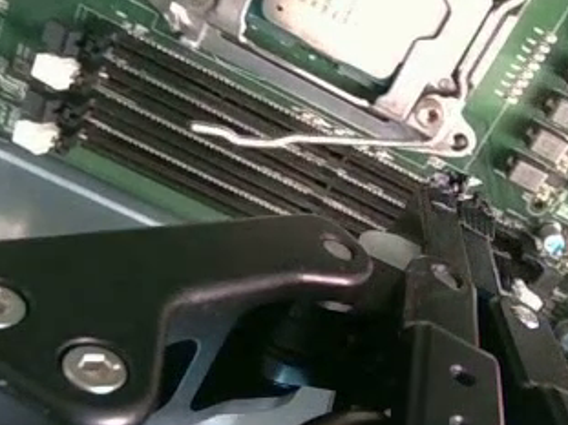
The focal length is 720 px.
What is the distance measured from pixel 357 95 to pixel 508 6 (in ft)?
0.154

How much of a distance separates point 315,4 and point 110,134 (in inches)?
2.86

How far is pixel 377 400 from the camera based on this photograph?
95 mm

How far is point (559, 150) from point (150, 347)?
15.4 centimetres

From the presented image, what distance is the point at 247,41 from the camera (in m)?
0.202

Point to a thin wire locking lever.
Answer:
[287,139]

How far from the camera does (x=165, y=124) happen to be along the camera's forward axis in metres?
0.218

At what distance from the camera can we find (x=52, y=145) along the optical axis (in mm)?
212

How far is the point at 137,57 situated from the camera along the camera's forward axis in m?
0.210

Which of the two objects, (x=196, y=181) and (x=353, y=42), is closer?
(x=353, y=42)

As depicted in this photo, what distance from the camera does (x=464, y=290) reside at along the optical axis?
0.118m

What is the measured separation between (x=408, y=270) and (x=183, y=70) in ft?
0.379

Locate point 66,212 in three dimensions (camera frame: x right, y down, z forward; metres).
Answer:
(-0.062, 0.000, 0.221)

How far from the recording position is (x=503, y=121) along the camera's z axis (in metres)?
0.204

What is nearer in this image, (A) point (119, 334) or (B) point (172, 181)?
(A) point (119, 334)

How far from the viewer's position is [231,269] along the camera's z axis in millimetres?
97

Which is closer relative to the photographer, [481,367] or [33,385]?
[33,385]

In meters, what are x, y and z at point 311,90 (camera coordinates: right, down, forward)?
(0.008, -0.034, 0.207)
